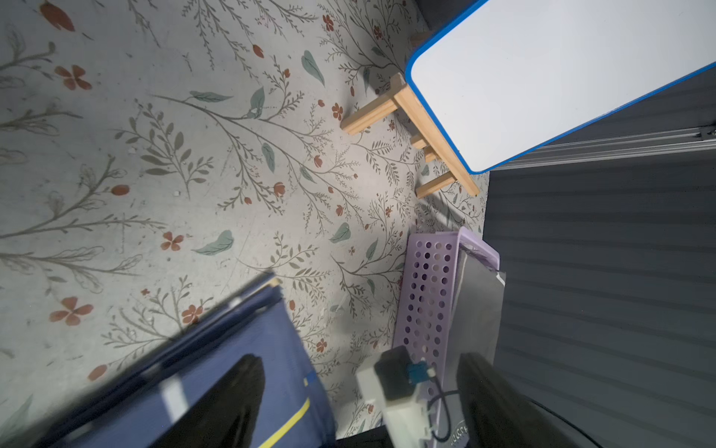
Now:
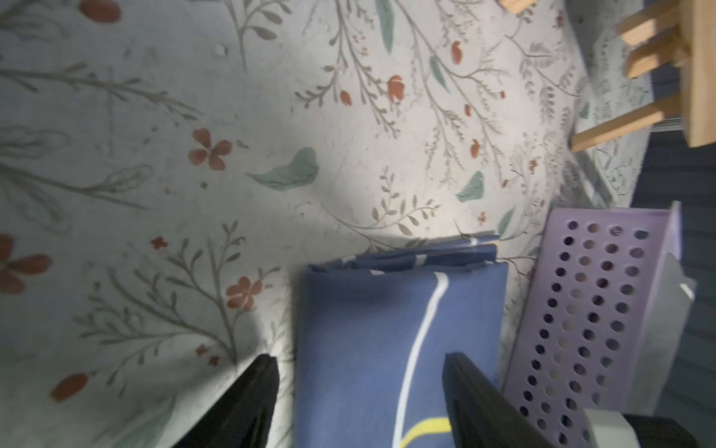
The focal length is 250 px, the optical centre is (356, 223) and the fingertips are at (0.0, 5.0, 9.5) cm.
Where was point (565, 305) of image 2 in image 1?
[418, 296]
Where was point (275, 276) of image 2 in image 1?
[210, 302]
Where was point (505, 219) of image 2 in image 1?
[371, 248]
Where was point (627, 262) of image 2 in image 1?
[444, 264]
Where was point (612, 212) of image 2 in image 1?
[436, 234]
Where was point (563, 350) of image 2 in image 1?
[419, 327]
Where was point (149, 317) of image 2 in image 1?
[139, 332]
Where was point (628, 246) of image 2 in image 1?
[443, 254]
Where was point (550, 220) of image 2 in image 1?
[408, 243]
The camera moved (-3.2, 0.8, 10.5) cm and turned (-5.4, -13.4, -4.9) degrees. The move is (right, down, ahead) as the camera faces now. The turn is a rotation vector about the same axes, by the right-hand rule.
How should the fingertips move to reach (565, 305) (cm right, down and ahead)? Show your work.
Match in image 1: (418, 296)
Lens distortion: small
With the camera's turn undone = (418, 296) rotated by (5.4, 13.4, 4.9) degrees = (476, 284)
Disparity in x = 476 - 565 = -89 px
Pixels from centre = 476 - 356 = 120 px
Depth = (focal length * move right - pixels from centre * move ahead) / disparity = (250 * (-3.2) - 120 * 10.5) / (-89) = (-800 - 1260) / (-89) = -2060 / (-89) = 23.1 cm
Right of the camera ≈ 19.3 cm
Down from the camera ≈ 7.1 cm
From the fingertips = (right, down, depth) - fingertips = (19.3, 7.1, 23.1) - (0.0, 5.0, 9.5) = (19.3, 2.1, 13.6) cm
If I closed now, would that point be between the fingertips? no
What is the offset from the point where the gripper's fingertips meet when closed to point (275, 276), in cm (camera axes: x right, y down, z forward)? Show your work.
Match in image 1: (210, 302)
Lens distortion: small, but non-square pixels can throw off triangulation
Depth ≈ 10.1 cm
Right of the camera = (x - centre x) * depth / focal length = (275 - 356) * 10.1 / 250 = -3.3 cm
Down from the camera = (y - centre y) * depth / focal length = (276 - 223) * 10.1 / 250 = 2.1 cm
From the fingertips = (right, down, depth) - fingertips = (-3.3, 2.1, 10.1) - (0.0, 5.0, 9.5) = (-3.3, -2.9, 0.6) cm
If I closed now, would that point be between the fingertips? no
